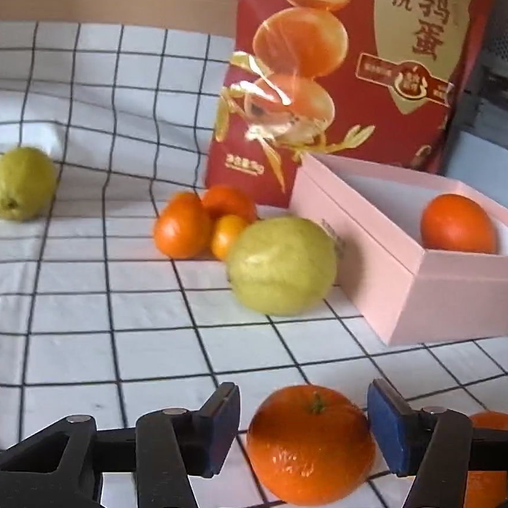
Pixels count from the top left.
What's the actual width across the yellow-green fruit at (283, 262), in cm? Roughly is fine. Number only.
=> 7
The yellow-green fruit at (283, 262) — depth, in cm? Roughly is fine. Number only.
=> 25
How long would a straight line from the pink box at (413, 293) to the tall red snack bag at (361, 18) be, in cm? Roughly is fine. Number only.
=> 28
